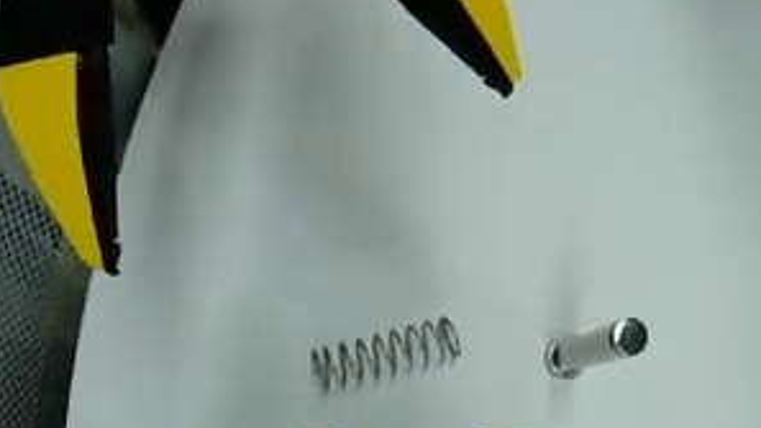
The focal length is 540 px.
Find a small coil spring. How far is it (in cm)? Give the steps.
Pixel: (429, 344)
Edges: (313, 374), (457, 337)
Size in the image = √((457 − 313)² + (374 − 337)²) = 149 px
Actual size ≈ 5.3 cm
Depth = focal length × actual size / size in the image = 540 × 5.3 / 149 = 19.2 cm
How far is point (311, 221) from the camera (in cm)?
20.8
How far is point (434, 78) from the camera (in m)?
0.235
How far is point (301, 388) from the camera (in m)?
0.184
